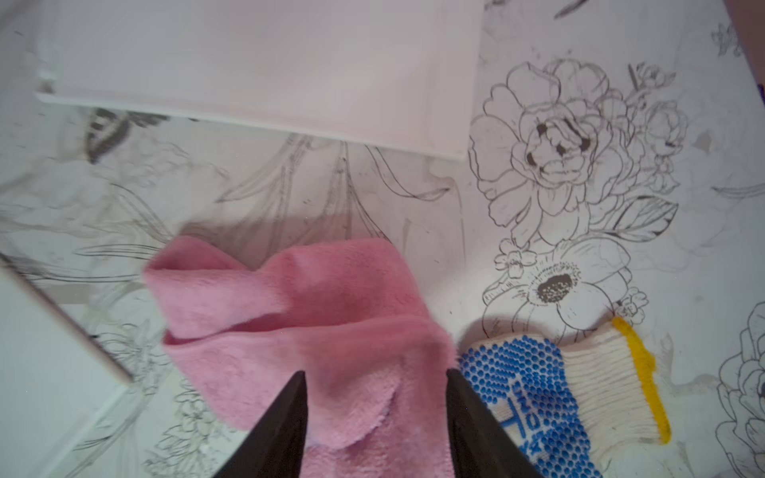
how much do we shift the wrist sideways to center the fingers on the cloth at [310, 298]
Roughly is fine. left 4 cm
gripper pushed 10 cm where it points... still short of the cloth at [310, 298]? nope
